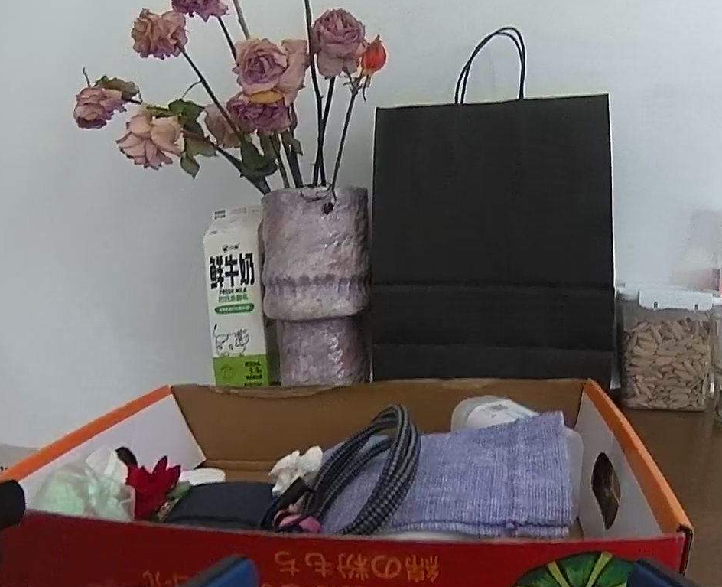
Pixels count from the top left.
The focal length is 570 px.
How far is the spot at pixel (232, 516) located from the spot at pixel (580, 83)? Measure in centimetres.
60.1 centimeters.
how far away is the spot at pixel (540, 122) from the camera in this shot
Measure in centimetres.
54.7 centimeters.
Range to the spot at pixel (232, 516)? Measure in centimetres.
28.5 centimeters.
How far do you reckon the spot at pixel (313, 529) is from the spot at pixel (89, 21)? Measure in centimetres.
101.3 centimeters.
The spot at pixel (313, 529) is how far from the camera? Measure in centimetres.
25.7 centimeters.
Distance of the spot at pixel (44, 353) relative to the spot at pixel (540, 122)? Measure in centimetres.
93.8 centimeters.
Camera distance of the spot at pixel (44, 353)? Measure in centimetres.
98.0 centimeters.
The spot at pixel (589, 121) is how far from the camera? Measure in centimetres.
51.8 centimeters.
